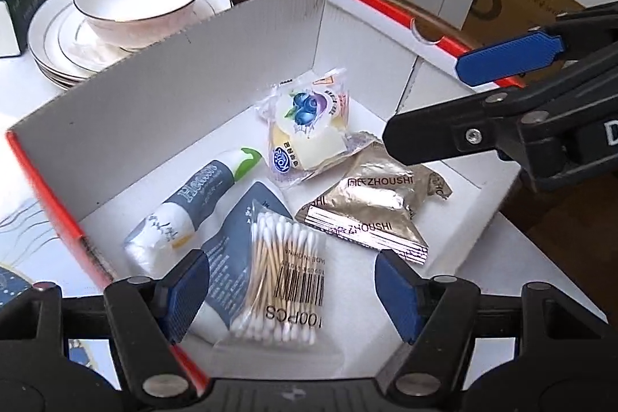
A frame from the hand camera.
Question: Which of the silver snack pouch or the cotton swab pack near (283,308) survives longer if the picture is cropped upward from its bottom?
Answer: the silver snack pouch

Question: Scanning the photo from top to bottom, which of the silver snack pouch or the cotton swab pack would you reach first?
Answer: the silver snack pouch

